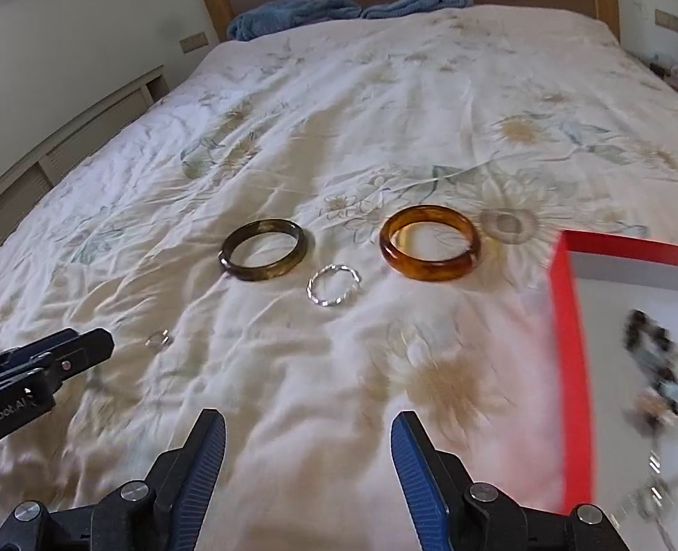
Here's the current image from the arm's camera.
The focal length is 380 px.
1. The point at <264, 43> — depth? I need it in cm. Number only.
117.2
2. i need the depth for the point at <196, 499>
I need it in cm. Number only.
7.3
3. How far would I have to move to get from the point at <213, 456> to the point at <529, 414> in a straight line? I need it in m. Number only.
0.165
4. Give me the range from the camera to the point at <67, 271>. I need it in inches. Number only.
14.2
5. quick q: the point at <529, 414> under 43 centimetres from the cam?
Yes.
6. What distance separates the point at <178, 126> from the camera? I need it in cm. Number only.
74.2
